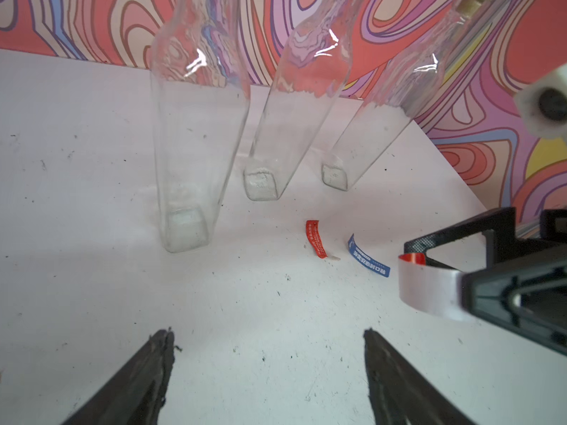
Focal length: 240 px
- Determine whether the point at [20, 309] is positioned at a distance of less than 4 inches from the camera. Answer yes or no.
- no
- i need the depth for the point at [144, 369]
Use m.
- 0.072 meters
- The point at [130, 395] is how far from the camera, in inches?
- 2.6 inches
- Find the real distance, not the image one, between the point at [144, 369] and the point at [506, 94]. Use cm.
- 83.5 centimeters
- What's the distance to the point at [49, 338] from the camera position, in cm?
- 18.7 centimeters
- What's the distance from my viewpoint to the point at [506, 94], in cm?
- 60.3 centimeters
